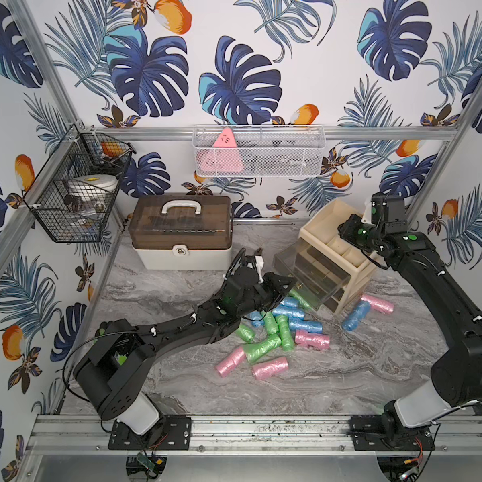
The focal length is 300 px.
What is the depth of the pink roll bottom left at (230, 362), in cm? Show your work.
Edges: (216, 373), (243, 350)
Actual size ≈ 9.8 cm
Apparent size = √((243 - 216)² + (373 - 350)²) = 35 px
Distance = focal length × actual size / apparent size = 300 × 9.8 / 35 = 84.0 cm
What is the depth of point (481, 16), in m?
0.734
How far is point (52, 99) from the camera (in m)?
0.845
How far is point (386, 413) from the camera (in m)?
0.684
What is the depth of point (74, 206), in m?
0.967
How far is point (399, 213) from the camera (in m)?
0.625
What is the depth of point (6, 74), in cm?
68.9
